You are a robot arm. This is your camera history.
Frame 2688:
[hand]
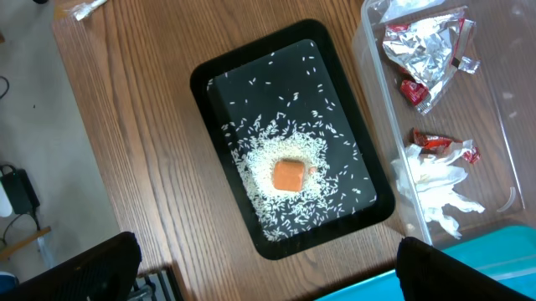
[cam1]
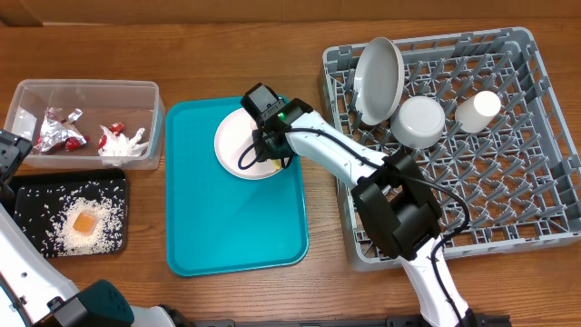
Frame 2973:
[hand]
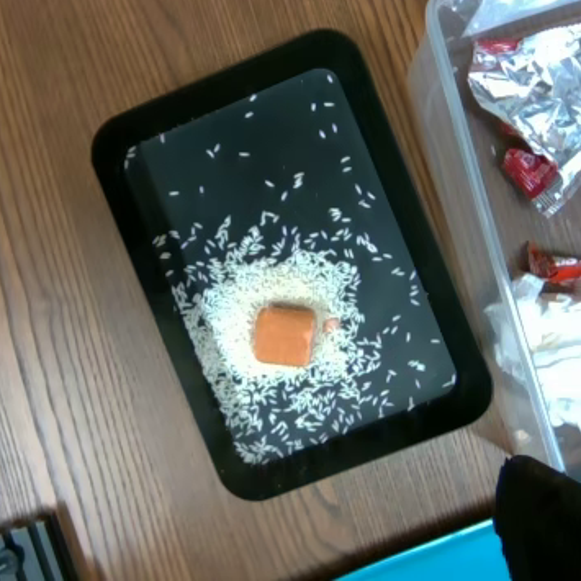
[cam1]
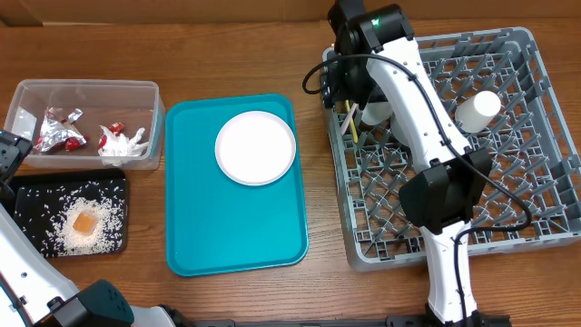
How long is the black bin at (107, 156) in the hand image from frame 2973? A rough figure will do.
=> 0.29 m
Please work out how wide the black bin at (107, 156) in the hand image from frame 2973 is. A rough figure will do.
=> 0.20 m
